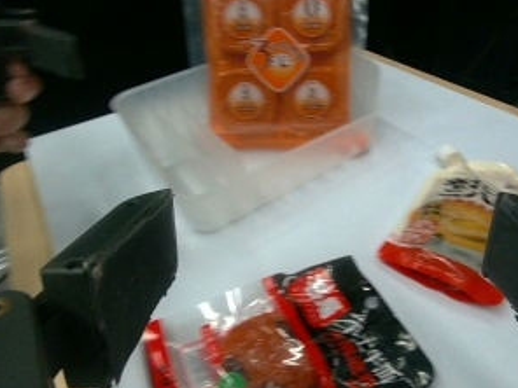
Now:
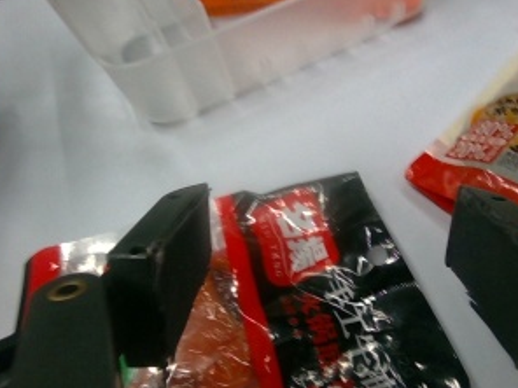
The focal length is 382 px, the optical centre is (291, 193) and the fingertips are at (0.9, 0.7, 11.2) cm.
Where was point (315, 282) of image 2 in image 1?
[338, 322]
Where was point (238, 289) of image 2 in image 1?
[295, 331]
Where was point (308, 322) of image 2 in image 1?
[339, 345]
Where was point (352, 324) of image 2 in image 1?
[364, 344]
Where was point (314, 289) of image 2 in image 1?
[338, 327]
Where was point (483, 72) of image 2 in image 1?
[412, 187]
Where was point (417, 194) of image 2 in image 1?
[385, 267]
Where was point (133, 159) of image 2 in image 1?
[189, 257]
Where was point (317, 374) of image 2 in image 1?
[349, 373]
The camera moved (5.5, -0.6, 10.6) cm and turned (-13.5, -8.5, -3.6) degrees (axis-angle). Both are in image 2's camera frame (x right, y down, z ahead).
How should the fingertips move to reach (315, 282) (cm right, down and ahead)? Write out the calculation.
Same point in image 1: (338, 322)
Lens distortion: small
Without the rotation = (338, 322) rotated by (13.5, 8.5, 3.6) degrees = (388, 234)
Shift in x = 388 - 315 = 73 px
Pixels from centre = 388 - 291 = 97 px
Depth = (focal length * move right - pixels from centre * move ahead) / shift = (382 * 5.5 - 97 * 10.6) / 73 = (2101 - 1028.2) / 73 = 1072.8 / 73 = 14.7 cm
Right of the camera = (x - centre x) * depth / focal length = (315 - 291) * 14.7 / 382 = 0.9 cm
Down from the camera = (y - centre y) * depth / focal length = (282 - 193) * 14.7 / 382 = 3.4 cm
From the fingertips = (right, down, depth) - fingertips = (0.9, 3.4, 14.7) - (0.9, 0.7, 11.2) = (0.0, 2.7, 3.5) cm
Between the fingers? no
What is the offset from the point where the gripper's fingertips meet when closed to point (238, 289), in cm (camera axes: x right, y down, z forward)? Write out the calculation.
Same point in image 1: (295, 331)
Lens distortion: small
Without the rotation = (295, 331) rotated by (13.5, 8.5, 3.6) degrees = (345, 238)
Shift in x = 345 - 238 = 107 px
Pixels from centre = 345 - 291 = 54 px
Depth = (focal length * move right - pixels from centre * move ahead) / shift = (382 * 5.5 - 54 * 10.6) / 107 = (2101 - 572.4) / 107 = 1528.6 / 107 = 14.3 cm
Right of the camera = (x - centre x) * depth / focal length = (238 - 291) * 14.3 / 382 = -2.0 cm
Down from the camera = (y - centre y) * depth / focal length = (289 - 193) * 14.3 / 382 = 3.6 cm
From the fingertips = (right, down, depth) - fingertips = (-2.0, 3.6, 14.3) - (0.9, 0.7, 11.2) = (-2.9, 2.9, 3.1) cm
Between the fingers? no
